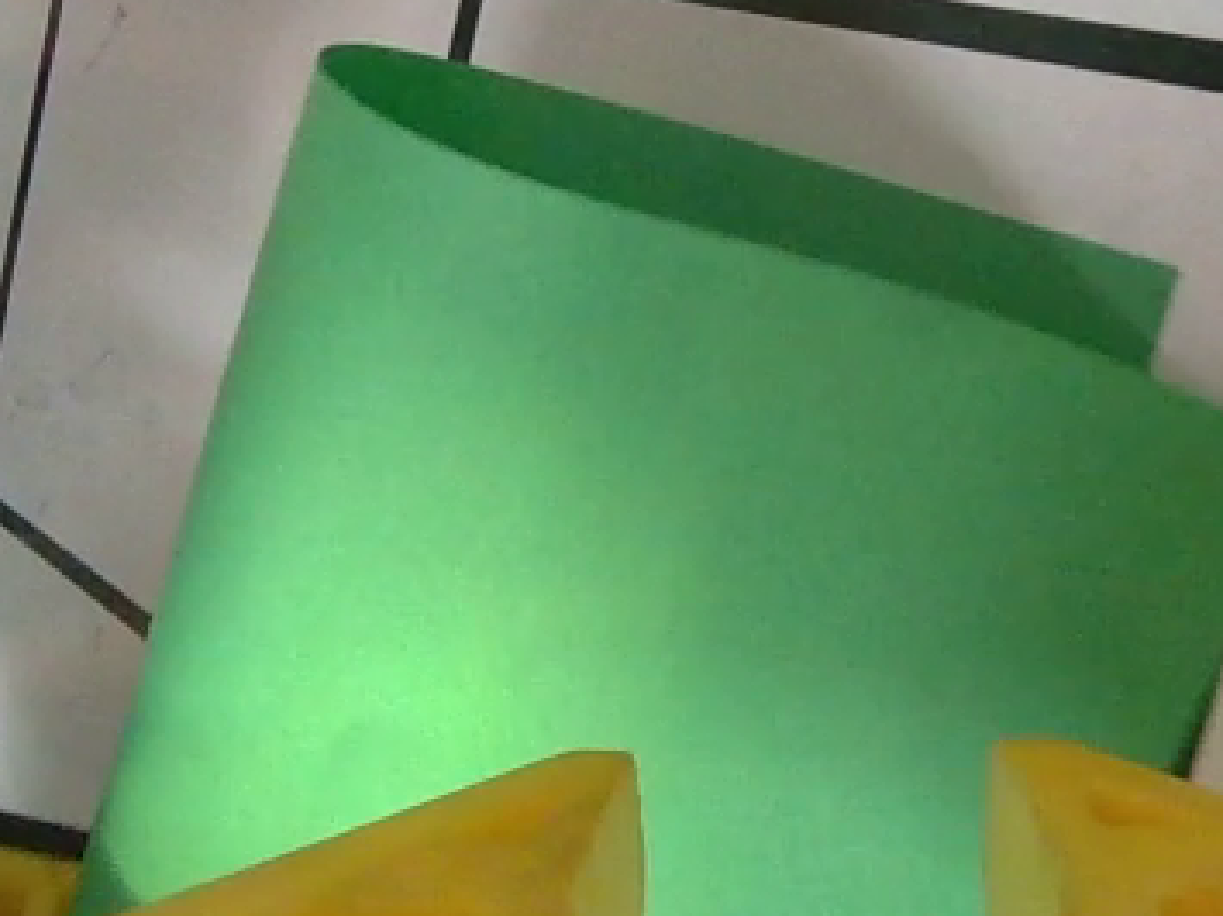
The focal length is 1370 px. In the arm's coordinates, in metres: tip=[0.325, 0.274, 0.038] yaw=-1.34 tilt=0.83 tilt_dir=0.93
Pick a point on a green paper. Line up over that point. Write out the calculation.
Green paper: at (759, 470)
Spot straight below the gripper: (957, 765)
Error right in the image ≈ -0.012 m
Error up in the image ≈ 0.024 m
Image right, in the arm's axes = (cos(yaw), sin(yaw)) = (cos(-1.34), sin(-1.34)) = (0.229, -0.973)
Image up, in the arm's axes = (-sin(yaw), cos(yaw)) = (0.973, 0.229)
Move = error right × image right + error up × image up = -0.012 × (0.229, -0.973) + 0.024 × (0.973, 0.229) = (0.021, 0.017) m
Target = tip + move = (0.325, 0.274) + (0.021, 0.017) = (0.346, 0.291) m
Distance to move = √(0.021² + 0.017²) = 0.027 m
Lined up before the move (within 0.02 m)? 0.027 ≥ 0.02, so no
